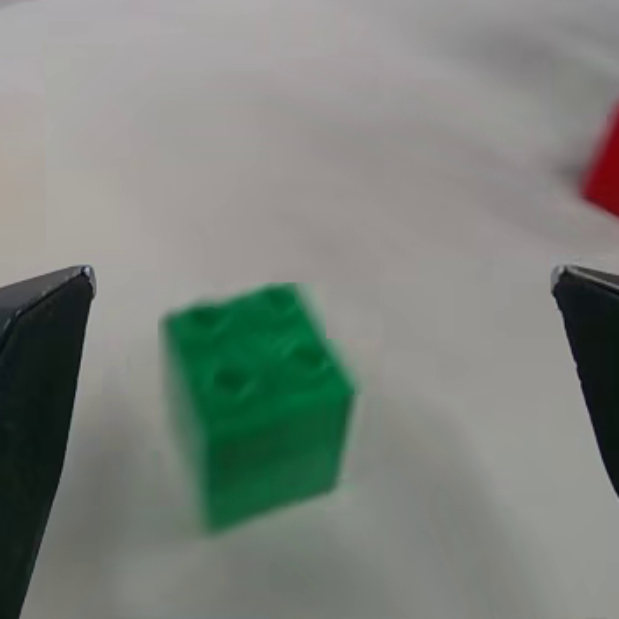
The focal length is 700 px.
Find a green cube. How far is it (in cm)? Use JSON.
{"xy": [255, 397], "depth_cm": 12.6}
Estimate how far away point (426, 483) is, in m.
0.15
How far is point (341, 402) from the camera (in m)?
0.13
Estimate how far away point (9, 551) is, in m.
0.07
